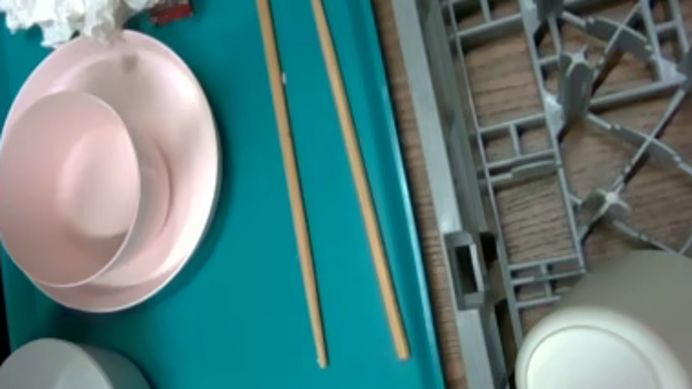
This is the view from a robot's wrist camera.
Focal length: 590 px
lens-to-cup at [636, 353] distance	19 cm
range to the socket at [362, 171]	Not in view
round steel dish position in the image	No round steel dish in this image
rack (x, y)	[681, 70]
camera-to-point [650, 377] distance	19 cm
